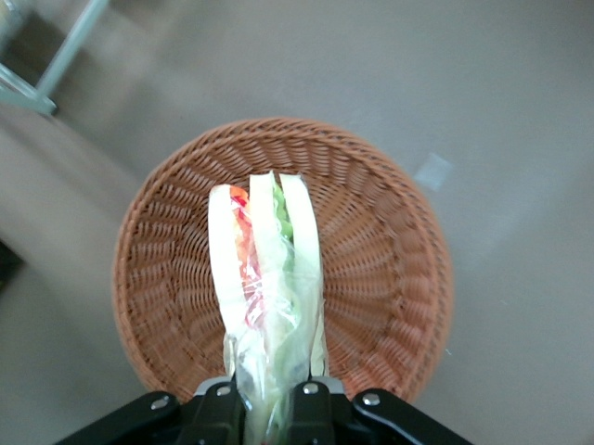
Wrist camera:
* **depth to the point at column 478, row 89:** 34cm
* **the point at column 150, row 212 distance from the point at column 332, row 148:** 17cm
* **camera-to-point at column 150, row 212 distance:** 32cm
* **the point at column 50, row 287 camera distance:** 38cm
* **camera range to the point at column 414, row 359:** 30cm
